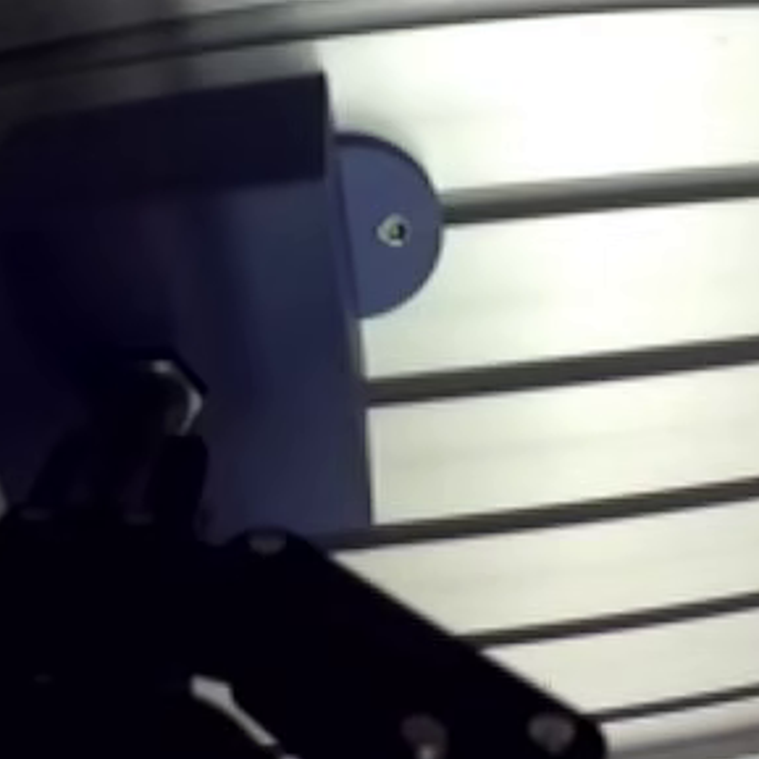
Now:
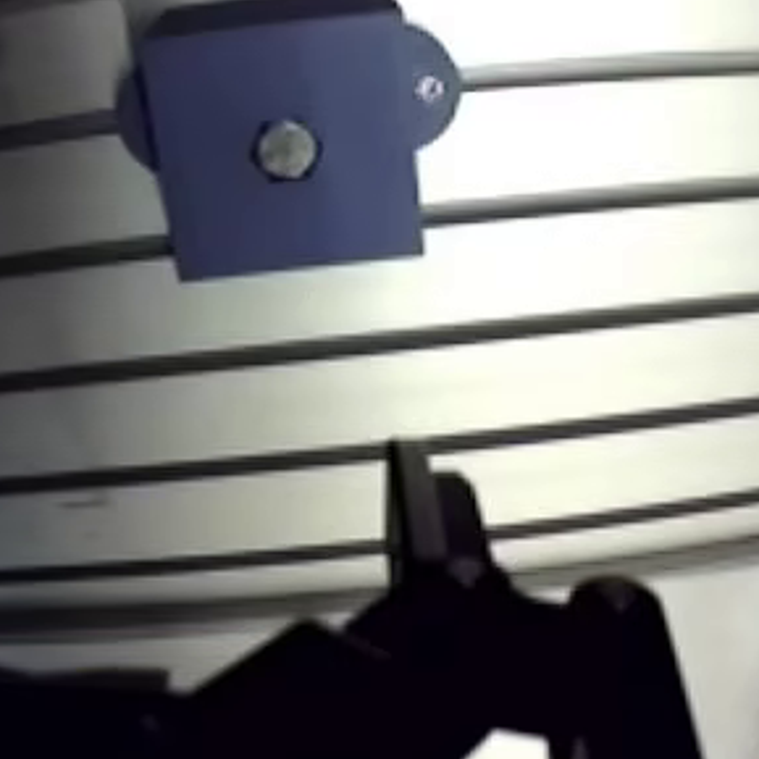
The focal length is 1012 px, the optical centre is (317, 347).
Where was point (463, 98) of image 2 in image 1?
[448, 235]
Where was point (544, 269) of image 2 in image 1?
[557, 450]
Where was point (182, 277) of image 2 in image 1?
hidden
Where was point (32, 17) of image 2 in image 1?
out of view
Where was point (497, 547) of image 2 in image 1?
hidden
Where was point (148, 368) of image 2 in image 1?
hidden
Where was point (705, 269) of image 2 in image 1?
out of view
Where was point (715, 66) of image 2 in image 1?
out of view
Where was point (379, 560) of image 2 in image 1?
hidden
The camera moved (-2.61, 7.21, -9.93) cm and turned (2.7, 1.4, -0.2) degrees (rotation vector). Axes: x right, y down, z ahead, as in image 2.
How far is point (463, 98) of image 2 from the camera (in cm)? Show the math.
Same point in image 1: (448, 235)
Lens distortion: too large to triangulate
Depth ≈ 34.5 cm
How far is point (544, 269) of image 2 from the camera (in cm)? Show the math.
Same point in image 1: (557, 450)
Lens distortion: small
Corrected for the turn = (557, 450) rotated by (-2.7, -1.4, 0.2) degrees = (532, 499)
Shift in y = 499 − 269 = 230 px
Pixels from centre = 499 − 347 = 152 px
Depth = (focal length × move down − pixels from centre × move ahead) ÷ shift = (1012 × 7.21 − 152 × (-9.93)) ÷ 230 = (7296.52 − (-1509.36)) ÷ 230 = 8805.88 ÷ 230 = 38.3 cm
